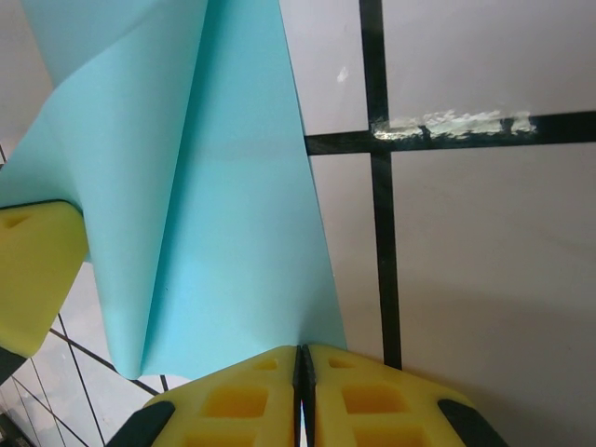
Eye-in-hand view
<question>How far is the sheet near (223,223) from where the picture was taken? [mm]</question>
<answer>Approx. 94 mm</answer>
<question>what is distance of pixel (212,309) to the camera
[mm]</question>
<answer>Approx. 109 mm</answer>
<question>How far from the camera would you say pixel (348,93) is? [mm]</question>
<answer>Approx. 65 mm</answer>
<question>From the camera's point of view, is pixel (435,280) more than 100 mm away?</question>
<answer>No</answer>
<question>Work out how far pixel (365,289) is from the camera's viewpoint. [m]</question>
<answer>Approx. 0.076 m</answer>
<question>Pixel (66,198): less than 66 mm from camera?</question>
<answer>No</answer>
